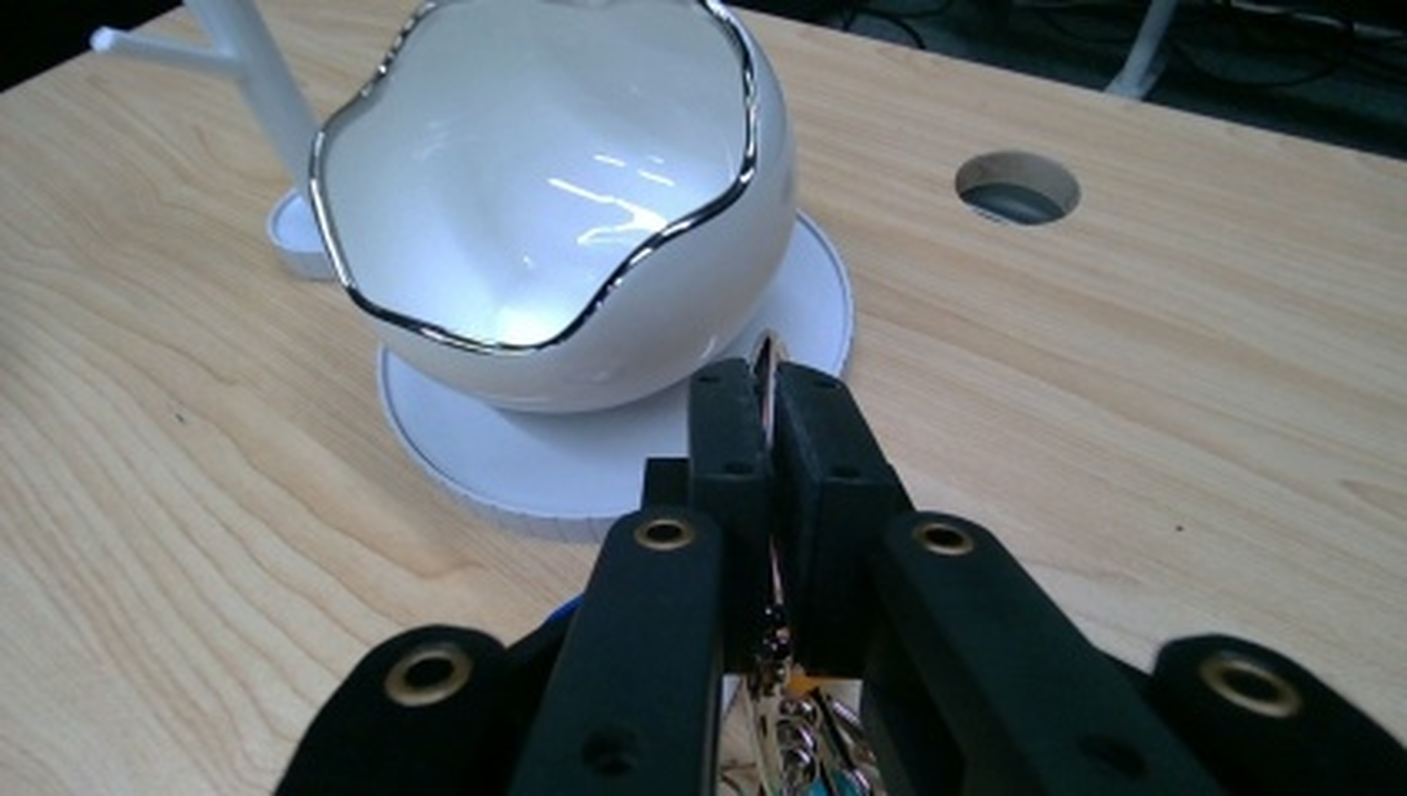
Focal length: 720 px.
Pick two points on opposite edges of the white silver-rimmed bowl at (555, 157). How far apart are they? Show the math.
Physical size ~ 13.1 cm
Edges: (316, 205), (794, 205)
Apparent size = 794 - 316 = 478 px
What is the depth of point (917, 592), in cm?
6.5
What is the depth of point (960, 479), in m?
0.221
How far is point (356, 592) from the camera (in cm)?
21.6
